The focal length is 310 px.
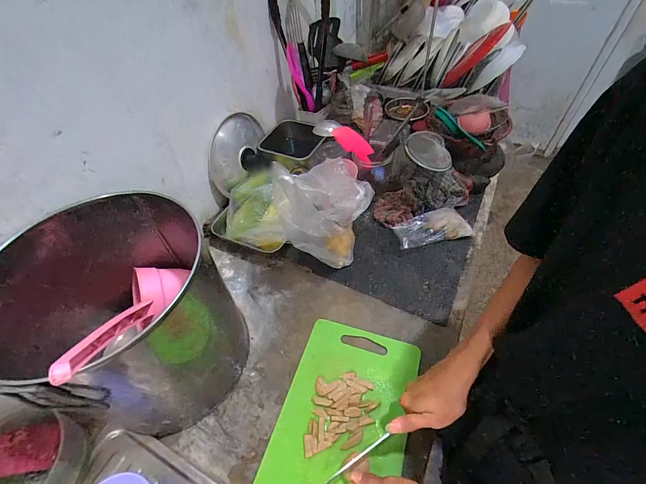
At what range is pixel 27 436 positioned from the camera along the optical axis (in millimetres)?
472

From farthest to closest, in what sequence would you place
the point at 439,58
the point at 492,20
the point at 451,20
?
the point at 451,20 → the point at 492,20 → the point at 439,58

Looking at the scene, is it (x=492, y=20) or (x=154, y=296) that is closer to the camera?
(x=154, y=296)

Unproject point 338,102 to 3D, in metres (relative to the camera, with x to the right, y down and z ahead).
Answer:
(0.038, -0.357, 0.798)

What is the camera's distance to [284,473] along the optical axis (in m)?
0.461

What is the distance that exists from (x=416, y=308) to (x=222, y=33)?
27.12 inches

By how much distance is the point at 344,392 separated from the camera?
52.6 centimetres

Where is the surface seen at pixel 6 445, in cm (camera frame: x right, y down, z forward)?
(-46.3, 29.8, 45.7)

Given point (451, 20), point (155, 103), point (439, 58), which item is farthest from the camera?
point (451, 20)

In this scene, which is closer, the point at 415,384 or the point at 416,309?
the point at 415,384

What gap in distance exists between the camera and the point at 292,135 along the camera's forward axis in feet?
2.864

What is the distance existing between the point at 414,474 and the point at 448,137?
0.697 meters

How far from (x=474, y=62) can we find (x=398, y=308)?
806 millimetres

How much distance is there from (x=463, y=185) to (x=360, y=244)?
30.0 centimetres

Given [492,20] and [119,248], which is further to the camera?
[492,20]

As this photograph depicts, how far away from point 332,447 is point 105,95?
0.643m

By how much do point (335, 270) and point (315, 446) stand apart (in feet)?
1.055

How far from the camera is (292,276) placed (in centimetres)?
68.8

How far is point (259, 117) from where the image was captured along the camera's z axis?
31.91 inches

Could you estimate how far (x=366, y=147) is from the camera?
725 millimetres

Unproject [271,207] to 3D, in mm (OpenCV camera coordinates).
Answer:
(-112, -75, 682)

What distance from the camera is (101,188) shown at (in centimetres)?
50.1

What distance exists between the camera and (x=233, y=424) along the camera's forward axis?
1.691 feet
